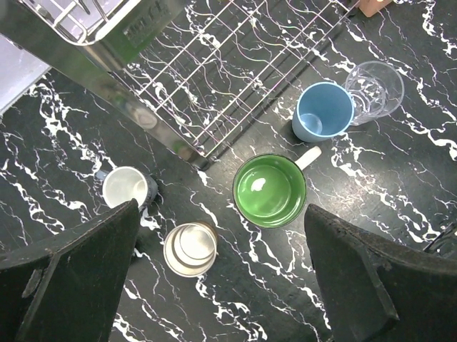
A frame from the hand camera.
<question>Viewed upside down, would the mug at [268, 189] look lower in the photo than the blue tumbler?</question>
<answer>no</answer>
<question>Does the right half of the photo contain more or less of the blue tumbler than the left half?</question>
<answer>more</answer>
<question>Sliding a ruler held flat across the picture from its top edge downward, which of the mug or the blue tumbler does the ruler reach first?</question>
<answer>the blue tumbler</answer>
